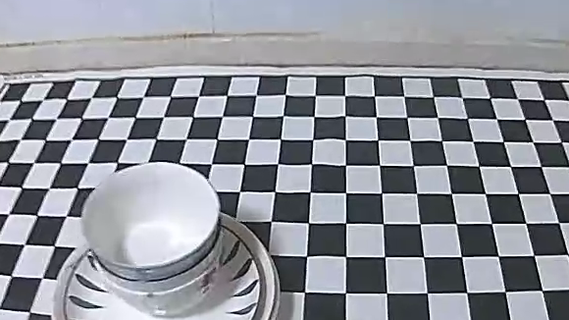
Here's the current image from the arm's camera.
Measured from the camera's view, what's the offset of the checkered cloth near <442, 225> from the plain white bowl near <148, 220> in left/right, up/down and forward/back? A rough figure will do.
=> right by 25 centimeters, then down by 2 centimeters, then forward by 12 centimeters
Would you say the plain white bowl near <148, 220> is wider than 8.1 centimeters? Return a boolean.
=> true
